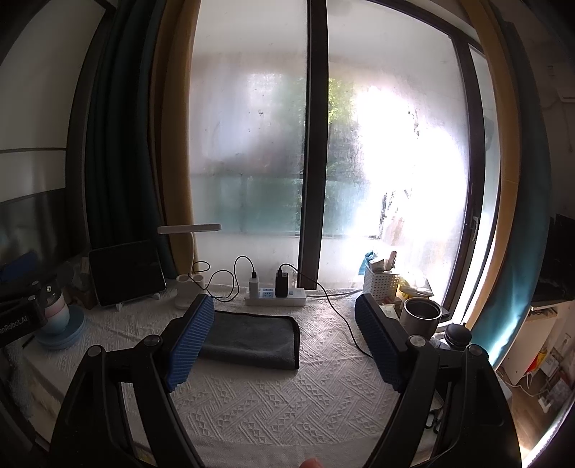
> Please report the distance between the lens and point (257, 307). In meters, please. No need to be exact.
It's 0.65 meters away.
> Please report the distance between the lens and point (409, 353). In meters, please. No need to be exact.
It's 0.07 meters away.
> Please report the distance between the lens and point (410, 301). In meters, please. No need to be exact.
It's 0.40 meters away.
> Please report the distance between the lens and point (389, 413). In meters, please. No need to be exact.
It's 0.28 meters away.
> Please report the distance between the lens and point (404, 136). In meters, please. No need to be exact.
It's 0.72 meters away.
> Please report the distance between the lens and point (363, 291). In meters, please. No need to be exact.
It's 0.71 meters away.
